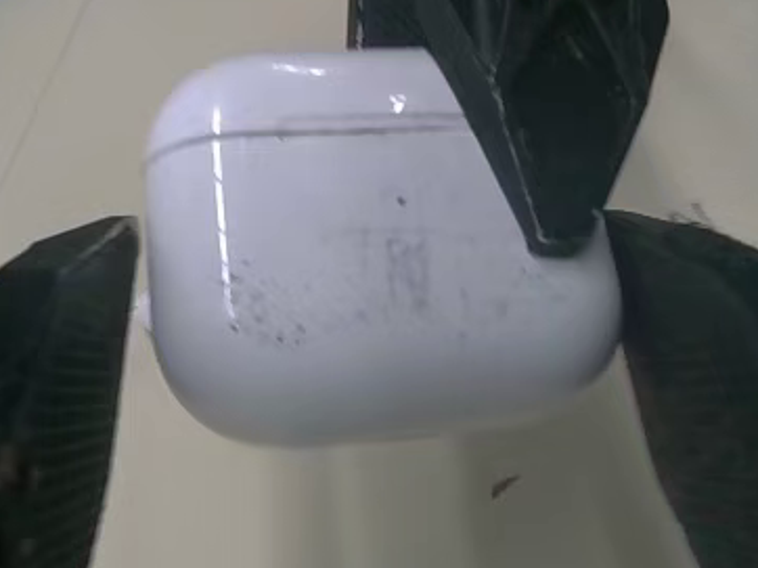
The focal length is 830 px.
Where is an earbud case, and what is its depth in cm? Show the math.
Pixel: (371, 244)
Endpoints: (367, 53), (392, 436)
Apparent size = √((392 - 367)² + (436 - 53)²) = 384 px
True size ≈ 4.1 cm
Distance = focal length × true size / apparent size = 830 × 4.1 / 384 = 8.9 cm
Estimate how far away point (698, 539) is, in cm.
7.7
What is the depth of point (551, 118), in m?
0.086
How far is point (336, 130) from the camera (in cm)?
8.9
